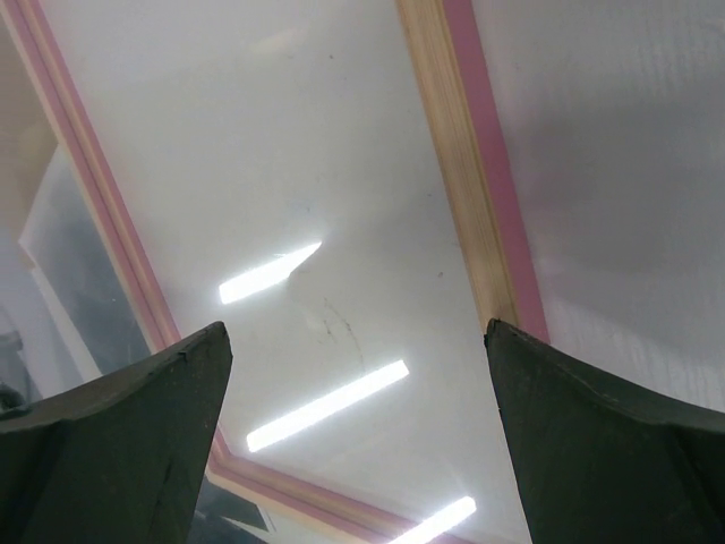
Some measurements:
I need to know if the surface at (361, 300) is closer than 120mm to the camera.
no
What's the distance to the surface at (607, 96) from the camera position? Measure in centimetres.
12.6
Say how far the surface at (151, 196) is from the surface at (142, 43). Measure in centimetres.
10.4
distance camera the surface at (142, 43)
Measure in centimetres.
26.0
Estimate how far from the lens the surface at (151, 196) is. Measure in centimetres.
32.2
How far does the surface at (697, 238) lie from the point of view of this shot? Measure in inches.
4.9
